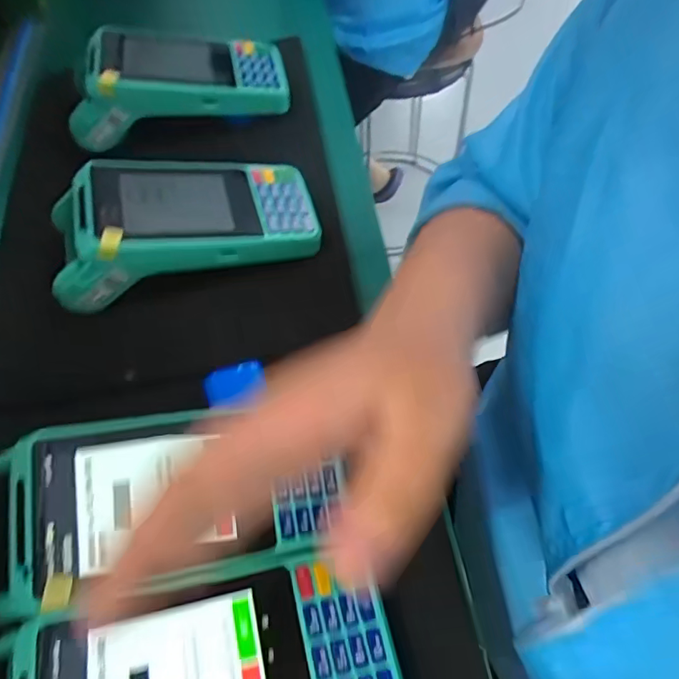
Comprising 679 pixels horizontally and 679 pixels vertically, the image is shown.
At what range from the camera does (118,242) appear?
11.72 inches

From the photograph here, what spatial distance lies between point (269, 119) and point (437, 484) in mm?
374

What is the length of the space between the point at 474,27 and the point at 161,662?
106.6cm

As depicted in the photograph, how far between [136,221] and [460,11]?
838mm

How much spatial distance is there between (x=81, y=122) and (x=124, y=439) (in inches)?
11.44

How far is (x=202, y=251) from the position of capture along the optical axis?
1.051 ft

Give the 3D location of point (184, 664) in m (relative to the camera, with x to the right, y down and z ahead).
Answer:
(-0.062, 0.131, 0.206)

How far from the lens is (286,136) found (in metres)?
0.440

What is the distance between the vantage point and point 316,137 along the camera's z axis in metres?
0.446

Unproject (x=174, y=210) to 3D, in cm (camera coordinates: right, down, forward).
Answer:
(-10.5, -8.2, 32.6)

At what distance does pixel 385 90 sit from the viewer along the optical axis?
97.4 cm

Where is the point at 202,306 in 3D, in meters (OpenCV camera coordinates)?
(-0.107, -0.025, 0.399)

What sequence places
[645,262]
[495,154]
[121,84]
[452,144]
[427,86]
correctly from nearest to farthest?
[645,262] < [495,154] < [121,84] < [427,86] < [452,144]

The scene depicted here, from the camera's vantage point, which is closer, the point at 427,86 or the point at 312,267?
the point at 312,267

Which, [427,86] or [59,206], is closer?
[59,206]

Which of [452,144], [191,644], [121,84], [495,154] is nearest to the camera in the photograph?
[191,644]

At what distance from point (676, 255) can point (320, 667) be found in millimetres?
210

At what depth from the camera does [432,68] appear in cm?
97.2

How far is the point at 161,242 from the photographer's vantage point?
307 millimetres

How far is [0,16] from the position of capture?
0.554 m

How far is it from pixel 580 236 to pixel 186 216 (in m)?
0.230

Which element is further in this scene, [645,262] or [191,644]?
[191,644]

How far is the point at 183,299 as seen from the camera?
390 millimetres
